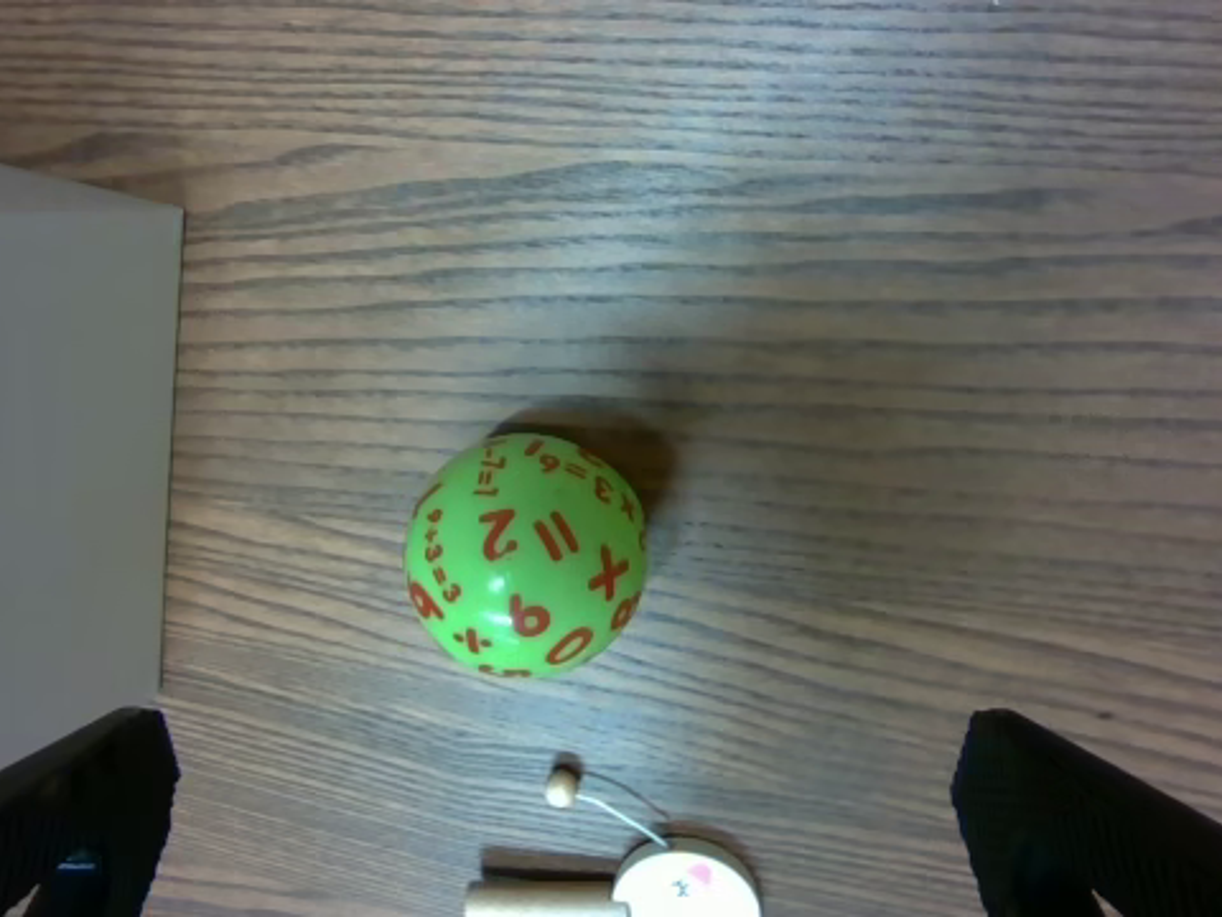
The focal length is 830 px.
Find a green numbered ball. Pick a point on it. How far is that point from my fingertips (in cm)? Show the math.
Where the fingertips would meet: at (551, 758), depth ≈ 9.5 cm
Green numbered ball: at (528, 571), depth ≈ 19.4 cm
Ahead = object depth - fingertip depth = 19.4 - 9.5 = 9.9 cm
Right of the fingertips ≈ -0.6 cm
Down from the fingertips ≈ -0.8 cm
Distance = √(ahead² + right² + down²) = √(9.9² + (-0.6)² + (-0.8)²) = 10.0 cm
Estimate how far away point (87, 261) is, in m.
0.224
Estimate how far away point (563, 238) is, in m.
0.233
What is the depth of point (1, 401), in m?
0.209
